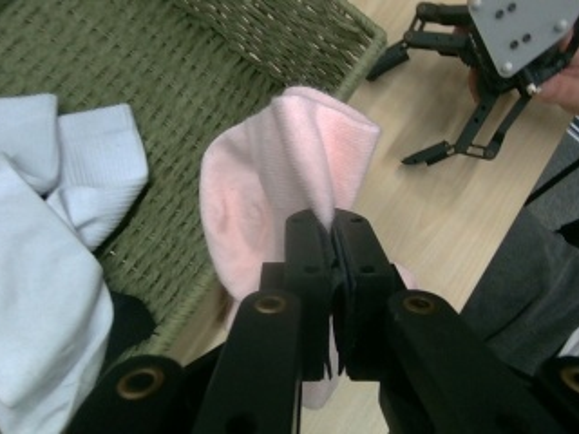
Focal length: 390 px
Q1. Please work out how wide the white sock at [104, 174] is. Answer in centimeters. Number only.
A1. 5.5

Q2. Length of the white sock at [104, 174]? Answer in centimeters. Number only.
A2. 10.1

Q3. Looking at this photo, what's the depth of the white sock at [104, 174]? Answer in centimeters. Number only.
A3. 27.7

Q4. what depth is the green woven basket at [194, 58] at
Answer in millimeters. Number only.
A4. 314

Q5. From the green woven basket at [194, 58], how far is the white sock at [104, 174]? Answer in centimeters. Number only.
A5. 11.8

